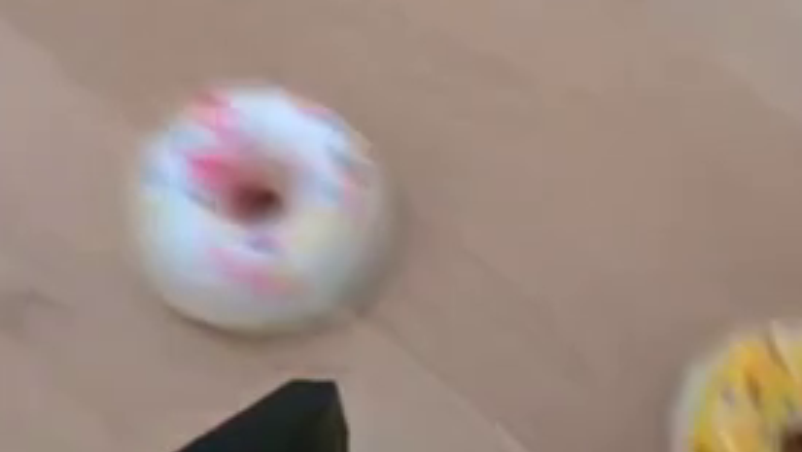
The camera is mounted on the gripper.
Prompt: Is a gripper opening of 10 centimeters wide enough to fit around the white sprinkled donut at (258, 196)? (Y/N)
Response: Y

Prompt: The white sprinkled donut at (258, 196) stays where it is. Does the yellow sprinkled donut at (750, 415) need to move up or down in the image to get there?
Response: up

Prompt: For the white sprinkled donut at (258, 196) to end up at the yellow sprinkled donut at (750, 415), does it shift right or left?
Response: right

